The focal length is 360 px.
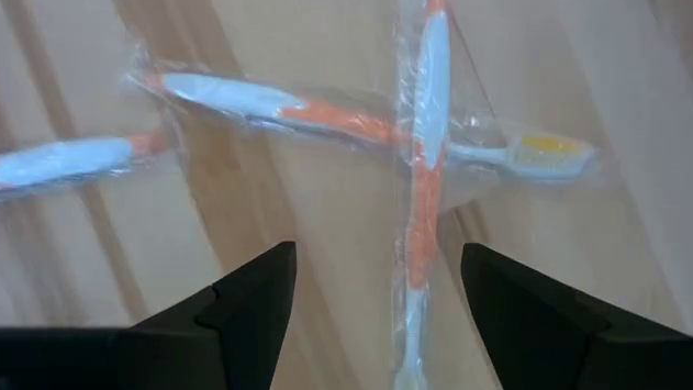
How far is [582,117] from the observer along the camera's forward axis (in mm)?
153

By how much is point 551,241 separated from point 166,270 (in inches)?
6.46

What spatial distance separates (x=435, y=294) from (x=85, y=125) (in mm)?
164

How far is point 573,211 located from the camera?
153mm

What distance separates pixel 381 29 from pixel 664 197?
14.3 centimetres

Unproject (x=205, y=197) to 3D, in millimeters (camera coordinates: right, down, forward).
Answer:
(-59, 1, 149)

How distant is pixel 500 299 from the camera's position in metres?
0.084

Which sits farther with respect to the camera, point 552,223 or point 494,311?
point 552,223

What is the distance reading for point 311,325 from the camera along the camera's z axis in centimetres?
15.0

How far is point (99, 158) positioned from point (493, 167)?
0.540 ft

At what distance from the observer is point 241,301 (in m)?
0.068

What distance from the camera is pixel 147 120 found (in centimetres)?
14.9

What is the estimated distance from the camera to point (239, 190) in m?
0.150

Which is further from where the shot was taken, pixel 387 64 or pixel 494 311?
pixel 387 64

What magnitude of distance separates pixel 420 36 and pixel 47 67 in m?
0.157

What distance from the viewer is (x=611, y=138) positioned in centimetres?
15.3

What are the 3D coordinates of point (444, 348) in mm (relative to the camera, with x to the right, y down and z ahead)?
(41, 65, 151)

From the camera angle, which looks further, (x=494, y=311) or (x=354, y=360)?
(x=354, y=360)

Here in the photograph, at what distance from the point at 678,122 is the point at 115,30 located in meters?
0.245

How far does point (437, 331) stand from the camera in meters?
0.151

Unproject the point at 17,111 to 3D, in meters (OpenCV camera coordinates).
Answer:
(-0.138, -0.035, 0.148)
